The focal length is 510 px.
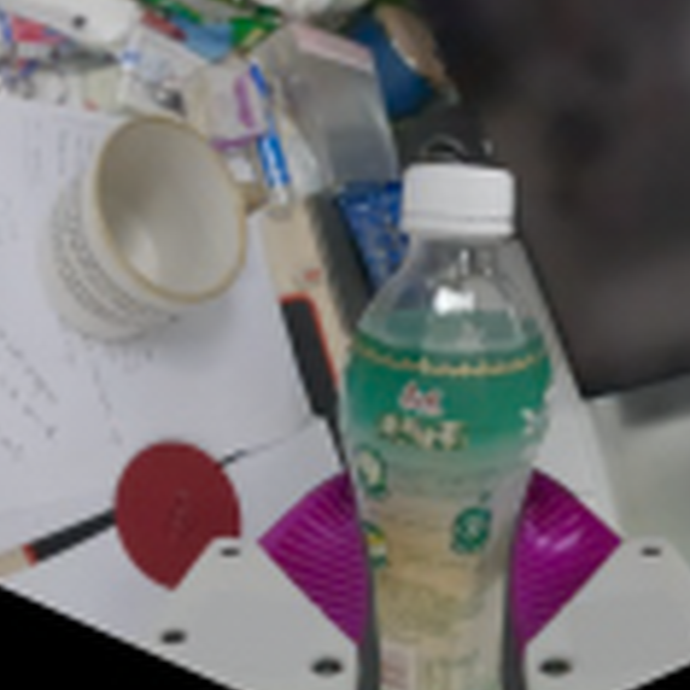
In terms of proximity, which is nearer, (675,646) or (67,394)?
(675,646)

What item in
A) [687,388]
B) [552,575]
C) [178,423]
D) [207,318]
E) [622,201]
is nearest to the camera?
[552,575]

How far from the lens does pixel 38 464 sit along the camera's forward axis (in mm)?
209

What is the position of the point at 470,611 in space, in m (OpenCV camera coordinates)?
(0.031, 0.075, 0.125)

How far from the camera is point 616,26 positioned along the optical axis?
308 millimetres

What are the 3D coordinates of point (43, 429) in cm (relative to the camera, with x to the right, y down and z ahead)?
(-15.0, 4.7, 21.6)

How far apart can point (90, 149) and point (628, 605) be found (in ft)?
1.050

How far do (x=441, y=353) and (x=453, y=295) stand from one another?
0.53 inches

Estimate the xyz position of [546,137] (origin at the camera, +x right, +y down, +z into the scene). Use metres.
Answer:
(0.170, -0.176, 0.387)

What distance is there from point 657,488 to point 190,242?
1.882ft

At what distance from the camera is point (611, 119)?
0.353 metres

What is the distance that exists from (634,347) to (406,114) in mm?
354

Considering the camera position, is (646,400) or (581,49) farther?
(646,400)

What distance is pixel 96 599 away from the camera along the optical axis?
21.1 centimetres

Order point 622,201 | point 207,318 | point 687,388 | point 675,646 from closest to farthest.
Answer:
point 675,646, point 207,318, point 622,201, point 687,388

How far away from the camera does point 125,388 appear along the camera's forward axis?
263 mm

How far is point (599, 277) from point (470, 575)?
38.7 cm

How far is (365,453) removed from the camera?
0.113 m

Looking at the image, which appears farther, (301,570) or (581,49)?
(581,49)

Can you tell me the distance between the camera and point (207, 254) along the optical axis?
0.257m

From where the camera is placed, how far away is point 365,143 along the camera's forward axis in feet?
1.417

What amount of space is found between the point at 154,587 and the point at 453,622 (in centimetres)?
18.7

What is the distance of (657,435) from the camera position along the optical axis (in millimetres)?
513
